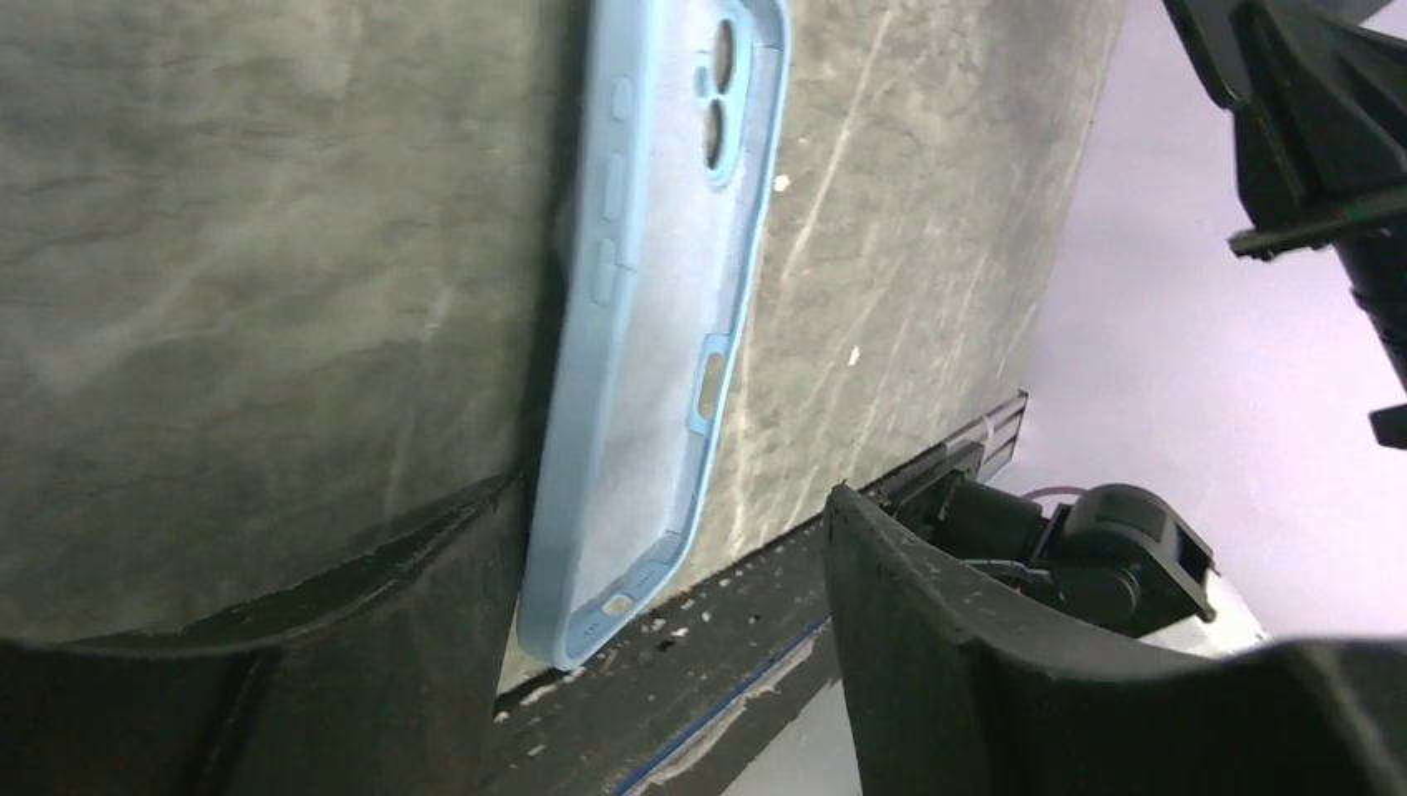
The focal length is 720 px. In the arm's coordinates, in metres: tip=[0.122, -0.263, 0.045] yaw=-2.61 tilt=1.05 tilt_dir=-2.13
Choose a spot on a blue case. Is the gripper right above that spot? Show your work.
Blue case: at (666, 216)
Going straight down, the gripper lands at: (553, 440)
Offset right in the picture ≈ 0.034 m
Offset up in the picture ≈ 0.046 m
Picture right, in the arm's axes = (cos(yaw), sin(yaw)) = (cos(-2.61), sin(-2.61)) = (-0.862, -0.507)
Picture up, in the arm's axes = (-sin(yaw), cos(yaw)) = (0.507, -0.862)
Move = offset right × picture right + offset up × picture up = 0.034 × (-0.862, -0.507) + 0.046 × (0.507, -0.862) = (-0.006, -0.057) m
New position = tip + move = (0.122, -0.263) + (-0.006, -0.057) = (0.116, -0.320) m
Length of the move = √((-0.006)² + (-0.057)²) = 0.057 m
Lined up (within 0.02 m)? 0.057 ≥ 0.02, so no
